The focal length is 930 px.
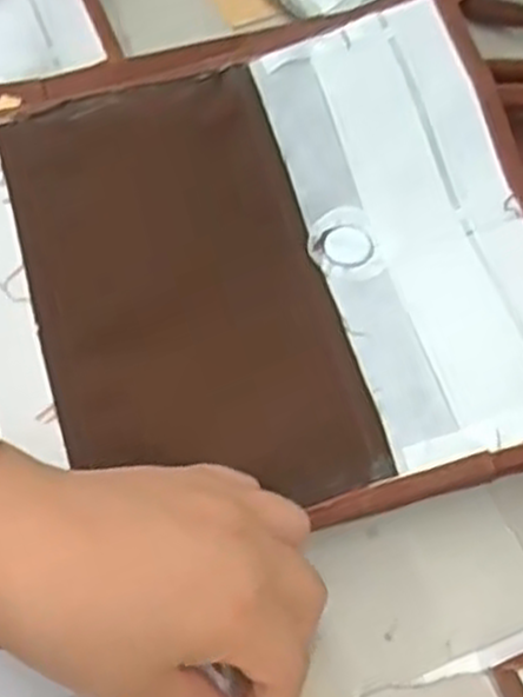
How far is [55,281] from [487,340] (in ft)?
0.59

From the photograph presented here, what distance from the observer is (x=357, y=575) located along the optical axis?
37.0cm

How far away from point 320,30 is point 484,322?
0.545ft

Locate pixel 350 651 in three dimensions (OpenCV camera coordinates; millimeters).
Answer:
(34, 117, 358)

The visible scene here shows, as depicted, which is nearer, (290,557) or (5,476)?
(5,476)

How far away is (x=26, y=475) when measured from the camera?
0.28 metres

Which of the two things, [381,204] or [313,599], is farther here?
[381,204]

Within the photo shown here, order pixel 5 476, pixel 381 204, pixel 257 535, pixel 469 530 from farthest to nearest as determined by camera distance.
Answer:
pixel 381 204
pixel 469 530
pixel 257 535
pixel 5 476

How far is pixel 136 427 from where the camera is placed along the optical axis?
0.37 metres

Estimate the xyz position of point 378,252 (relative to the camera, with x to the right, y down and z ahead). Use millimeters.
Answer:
(50, -41, 412)

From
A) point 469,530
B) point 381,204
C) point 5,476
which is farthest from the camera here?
point 381,204

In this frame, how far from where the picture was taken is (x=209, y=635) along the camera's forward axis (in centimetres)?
27.6

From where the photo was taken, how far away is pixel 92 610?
0.27m

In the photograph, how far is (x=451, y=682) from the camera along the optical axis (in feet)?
1.17

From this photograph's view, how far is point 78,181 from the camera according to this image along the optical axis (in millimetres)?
420

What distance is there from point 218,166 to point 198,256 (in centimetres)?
4.6

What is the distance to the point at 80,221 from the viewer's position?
0.41 meters

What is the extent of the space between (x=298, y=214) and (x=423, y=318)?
0.241 feet

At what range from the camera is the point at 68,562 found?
26.4 cm

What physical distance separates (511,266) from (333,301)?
0.245 feet

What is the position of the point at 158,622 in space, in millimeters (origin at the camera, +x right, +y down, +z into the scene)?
(-31, 81, 272)

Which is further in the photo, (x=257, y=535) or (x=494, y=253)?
(x=494, y=253)

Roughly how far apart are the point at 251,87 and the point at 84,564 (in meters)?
0.26
